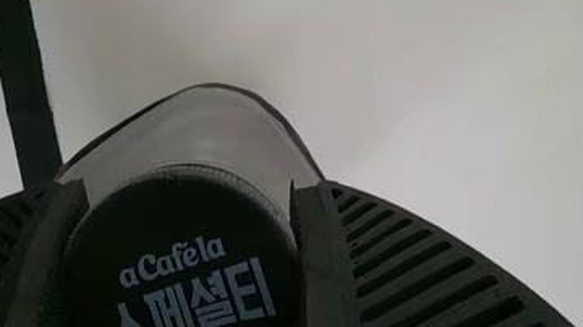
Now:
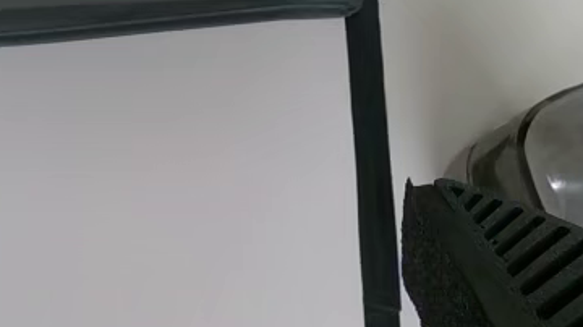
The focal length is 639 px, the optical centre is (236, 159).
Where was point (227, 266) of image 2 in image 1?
out of view
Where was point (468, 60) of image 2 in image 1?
[144, 29]
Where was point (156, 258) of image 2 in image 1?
out of view
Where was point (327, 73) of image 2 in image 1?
out of view
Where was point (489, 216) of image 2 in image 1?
on the gripper
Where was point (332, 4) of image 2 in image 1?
out of view
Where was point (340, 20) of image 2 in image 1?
out of view
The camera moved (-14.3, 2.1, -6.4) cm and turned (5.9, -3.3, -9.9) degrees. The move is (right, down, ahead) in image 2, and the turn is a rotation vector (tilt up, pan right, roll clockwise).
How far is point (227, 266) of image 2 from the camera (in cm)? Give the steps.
In image 1: out of view, so can't triangulate
Depth ≈ 33.4 cm
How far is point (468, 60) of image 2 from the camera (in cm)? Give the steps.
In image 1: (144, 29)
Lens distortion: small
With the camera's turn undone = (144, 29) rotated by (-5.9, 3.3, 9.9) degrees = (200, 86)
Parallax in x = 200 − 468 = -268 px
Pixels from centre = 200 − 236 = -36 px
Depth = (focal length × move right − pixels from centre × move ahead) ÷ parallax = (639 × (-14.3) − (-36) × (-6.4)) ÷ (-268) = (-9137.7 − 230.4) ÷ (-268) = -9368.1 ÷ (-268) = 35.0 cm
